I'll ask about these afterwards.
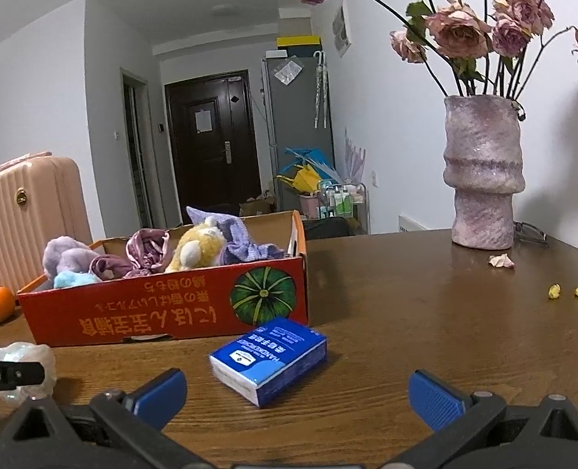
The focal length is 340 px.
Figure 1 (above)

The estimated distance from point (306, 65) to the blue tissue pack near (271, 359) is 3.0 m.
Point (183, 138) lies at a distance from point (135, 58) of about 1.4 m.
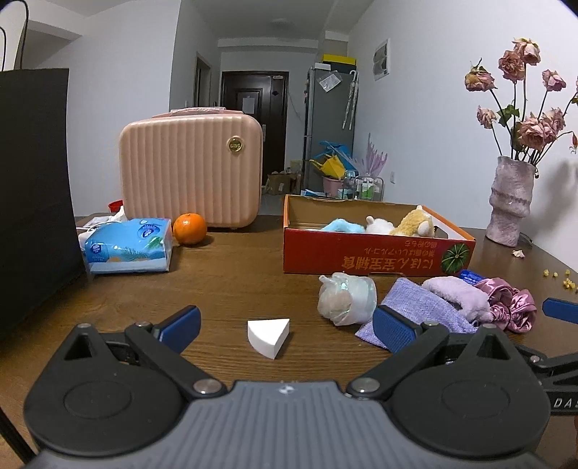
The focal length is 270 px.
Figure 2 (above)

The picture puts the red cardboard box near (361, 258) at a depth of 0.4 m.
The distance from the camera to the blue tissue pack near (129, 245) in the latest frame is 0.3 m.
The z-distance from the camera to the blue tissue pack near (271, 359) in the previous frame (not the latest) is 0.2 m.
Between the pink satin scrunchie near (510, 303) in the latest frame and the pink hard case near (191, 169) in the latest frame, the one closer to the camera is the pink satin scrunchie.
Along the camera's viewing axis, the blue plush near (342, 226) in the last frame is 0.4 m out.
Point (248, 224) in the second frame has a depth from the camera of 0.5 m.
